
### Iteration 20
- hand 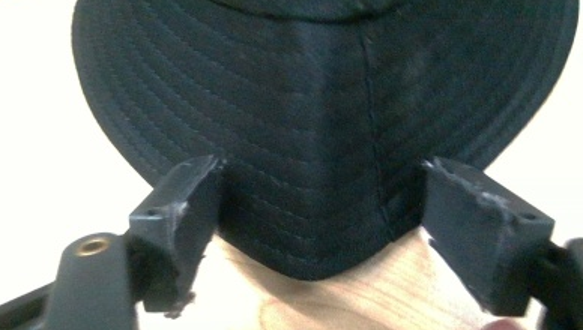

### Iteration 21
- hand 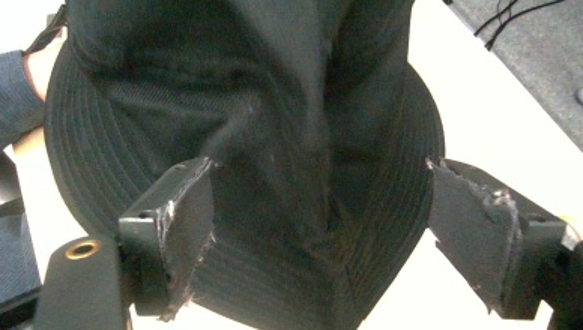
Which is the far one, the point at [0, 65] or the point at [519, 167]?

the point at [519, 167]

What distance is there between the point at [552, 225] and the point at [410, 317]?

29.6 centimetres

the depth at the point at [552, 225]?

6.5 centimetres

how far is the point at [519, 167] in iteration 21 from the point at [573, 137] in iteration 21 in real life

100.8 centimetres

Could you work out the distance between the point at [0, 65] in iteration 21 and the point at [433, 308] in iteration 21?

48.2 centimetres

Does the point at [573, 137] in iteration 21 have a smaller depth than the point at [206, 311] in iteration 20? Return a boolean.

false

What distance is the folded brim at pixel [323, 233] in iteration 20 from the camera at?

8.9 centimetres

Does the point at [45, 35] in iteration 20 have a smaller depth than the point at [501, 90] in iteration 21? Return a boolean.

true

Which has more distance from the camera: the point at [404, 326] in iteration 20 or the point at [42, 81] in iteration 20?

the point at [42, 81] in iteration 20

